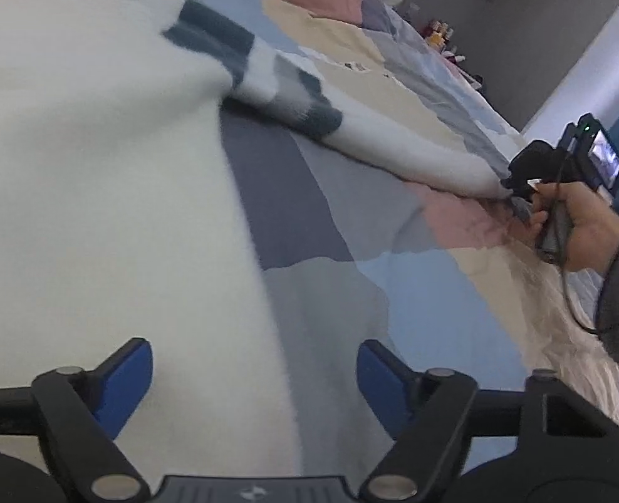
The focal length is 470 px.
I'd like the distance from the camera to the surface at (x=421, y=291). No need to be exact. 36 centimeters
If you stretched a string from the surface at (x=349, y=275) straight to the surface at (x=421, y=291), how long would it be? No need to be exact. 8 centimeters
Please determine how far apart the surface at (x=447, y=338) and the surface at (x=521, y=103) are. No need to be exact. 141 centimeters
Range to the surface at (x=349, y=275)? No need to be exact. 31 centimeters
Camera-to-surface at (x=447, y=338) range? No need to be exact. 33 centimeters
